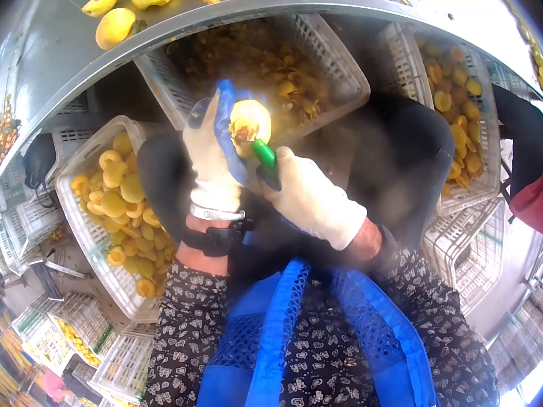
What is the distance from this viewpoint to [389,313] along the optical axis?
144 millimetres

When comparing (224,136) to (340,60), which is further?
(340,60)

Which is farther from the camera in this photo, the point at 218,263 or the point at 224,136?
the point at 218,263

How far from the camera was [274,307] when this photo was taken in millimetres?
174

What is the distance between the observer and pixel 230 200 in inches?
9.12

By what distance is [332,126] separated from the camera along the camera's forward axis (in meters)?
0.602

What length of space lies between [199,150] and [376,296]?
227 mm

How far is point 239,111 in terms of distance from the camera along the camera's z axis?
0.221m

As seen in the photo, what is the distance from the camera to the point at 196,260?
0.230m

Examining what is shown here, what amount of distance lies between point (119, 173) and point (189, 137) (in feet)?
0.915

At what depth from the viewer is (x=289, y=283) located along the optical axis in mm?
206

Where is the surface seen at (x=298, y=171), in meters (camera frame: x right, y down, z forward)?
(0.028, -0.033, 0.218)

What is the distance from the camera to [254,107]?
0.224 m

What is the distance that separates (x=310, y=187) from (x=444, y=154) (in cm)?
18.8

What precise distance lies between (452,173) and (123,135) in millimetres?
860

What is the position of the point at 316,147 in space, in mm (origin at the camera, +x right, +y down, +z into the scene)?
(139, -173, 632)

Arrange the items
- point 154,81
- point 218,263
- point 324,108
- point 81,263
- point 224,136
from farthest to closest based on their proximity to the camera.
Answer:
point 81,263 > point 324,108 > point 154,81 > point 218,263 > point 224,136

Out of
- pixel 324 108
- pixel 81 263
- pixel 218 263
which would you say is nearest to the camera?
pixel 218 263

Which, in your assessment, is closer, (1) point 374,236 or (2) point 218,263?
(1) point 374,236

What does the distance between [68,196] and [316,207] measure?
2.211 feet

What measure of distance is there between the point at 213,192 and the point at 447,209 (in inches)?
21.33

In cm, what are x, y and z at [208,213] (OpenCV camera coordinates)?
(-6.6, 1.0, 21.5)

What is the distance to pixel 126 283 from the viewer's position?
55.5 cm
